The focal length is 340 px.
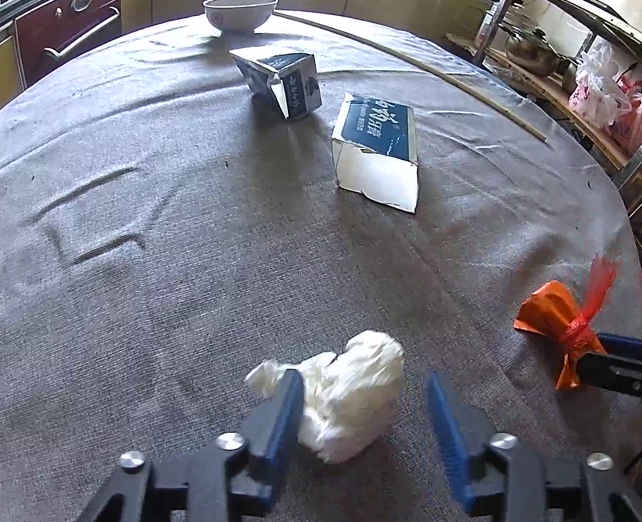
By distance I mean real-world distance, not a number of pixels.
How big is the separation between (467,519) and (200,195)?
0.788 feet

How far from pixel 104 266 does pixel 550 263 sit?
31.1 cm

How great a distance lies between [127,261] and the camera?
172mm

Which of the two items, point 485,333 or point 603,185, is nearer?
point 485,333

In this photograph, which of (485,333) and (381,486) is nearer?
(381,486)

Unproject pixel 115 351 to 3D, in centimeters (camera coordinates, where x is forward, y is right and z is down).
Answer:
(14.2, -10.5, 4.2)

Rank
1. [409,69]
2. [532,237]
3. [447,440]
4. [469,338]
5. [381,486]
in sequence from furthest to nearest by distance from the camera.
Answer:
[409,69]
[532,237]
[469,338]
[381,486]
[447,440]

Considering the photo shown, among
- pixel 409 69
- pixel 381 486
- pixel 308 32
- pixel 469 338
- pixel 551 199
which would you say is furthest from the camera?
pixel 308 32

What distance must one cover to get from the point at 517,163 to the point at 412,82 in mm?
172

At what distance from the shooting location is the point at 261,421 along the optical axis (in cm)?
8.4

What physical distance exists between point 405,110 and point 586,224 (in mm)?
222

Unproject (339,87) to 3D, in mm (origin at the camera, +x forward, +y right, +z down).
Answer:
(333, 15, -190)

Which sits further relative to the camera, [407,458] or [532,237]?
[532,237]

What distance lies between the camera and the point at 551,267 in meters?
0.217

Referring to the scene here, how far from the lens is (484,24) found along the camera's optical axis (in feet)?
3.429

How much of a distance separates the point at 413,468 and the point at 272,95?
0.276 meters

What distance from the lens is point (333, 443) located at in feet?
0.316

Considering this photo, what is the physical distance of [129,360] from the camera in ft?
0.459

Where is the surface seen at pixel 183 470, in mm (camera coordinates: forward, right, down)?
(66, -36, 50)

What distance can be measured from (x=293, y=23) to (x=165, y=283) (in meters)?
0.544

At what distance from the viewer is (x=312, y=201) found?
0.714ft

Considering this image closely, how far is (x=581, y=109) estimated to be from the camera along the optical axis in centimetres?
57.3

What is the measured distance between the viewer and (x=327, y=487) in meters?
0.119
